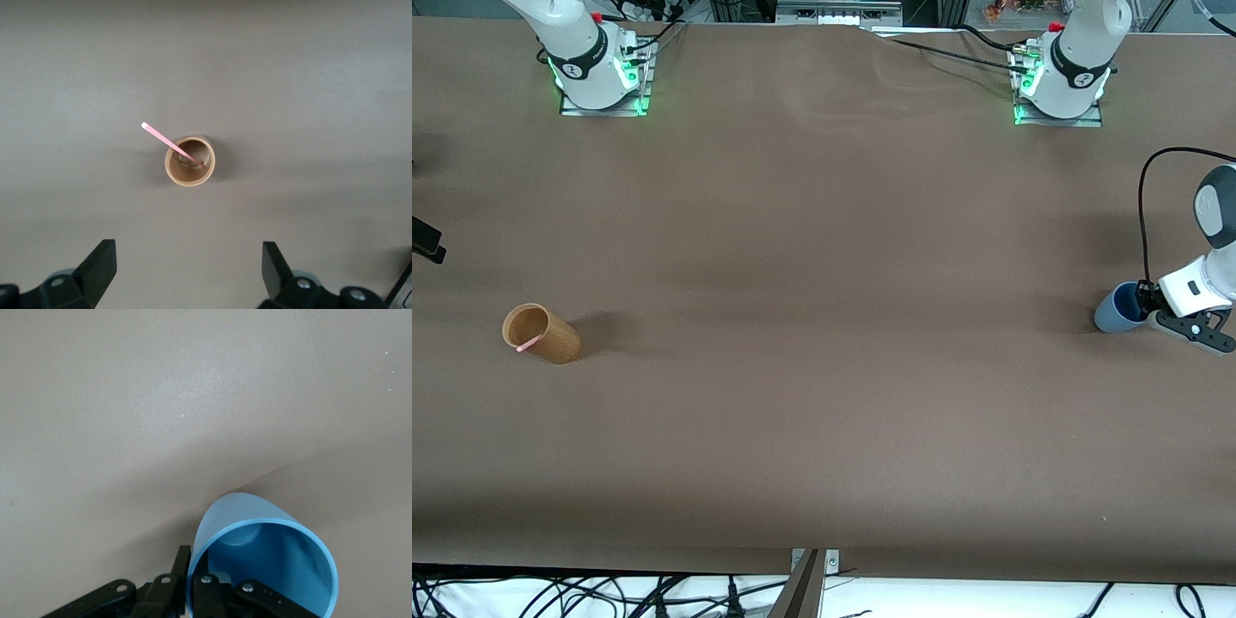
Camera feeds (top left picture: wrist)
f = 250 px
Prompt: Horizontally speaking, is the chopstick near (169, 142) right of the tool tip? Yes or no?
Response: no

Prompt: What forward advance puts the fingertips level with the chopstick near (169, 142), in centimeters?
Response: 21.9 cm

